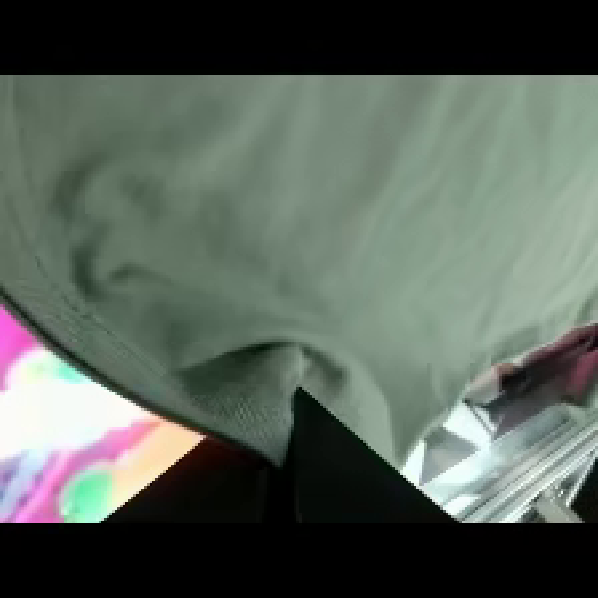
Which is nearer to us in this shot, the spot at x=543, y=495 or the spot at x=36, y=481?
The spot at x=36, y=481.
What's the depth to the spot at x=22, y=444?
18.9 cm.
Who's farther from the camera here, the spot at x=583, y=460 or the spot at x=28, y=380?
The spot at x=583, y=460.
